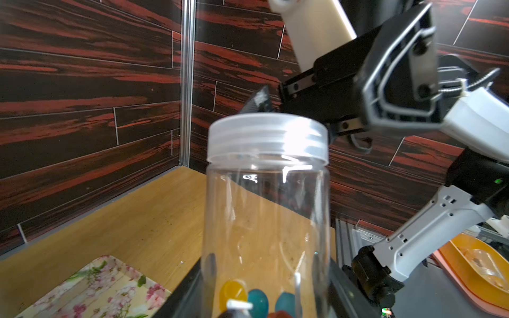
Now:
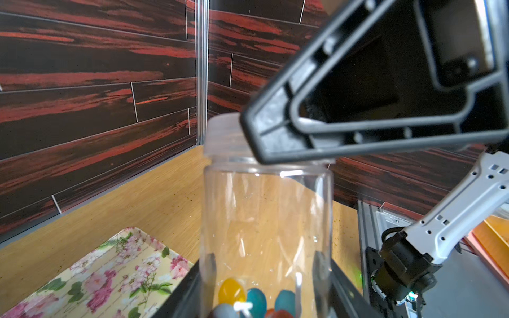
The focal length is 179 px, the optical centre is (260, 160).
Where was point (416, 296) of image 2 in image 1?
[388, 312]
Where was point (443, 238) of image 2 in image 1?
[401, 254]
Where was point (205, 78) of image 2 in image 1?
[190, 102]
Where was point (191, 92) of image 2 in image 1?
[174, 114]
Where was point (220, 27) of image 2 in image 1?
[205, 57]
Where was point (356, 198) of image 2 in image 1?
[333, 216]
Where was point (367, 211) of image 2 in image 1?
[343, 229]
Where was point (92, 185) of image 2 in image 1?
[64, 211]
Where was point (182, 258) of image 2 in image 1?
[159, 287]
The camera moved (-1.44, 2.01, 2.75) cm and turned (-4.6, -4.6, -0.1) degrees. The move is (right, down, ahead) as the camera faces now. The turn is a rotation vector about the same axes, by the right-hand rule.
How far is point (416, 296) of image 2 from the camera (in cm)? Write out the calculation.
Match in image 1: (388, 312)
Lens distortion: small, but non-square pixels can throw off triangulation
Depth: about 38.7 cm
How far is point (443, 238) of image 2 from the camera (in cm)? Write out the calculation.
Match in image 1: (401, 254)
Lens distortion: small, but non-square pixels can throw off triangulation
Depth: about 31.8 cm
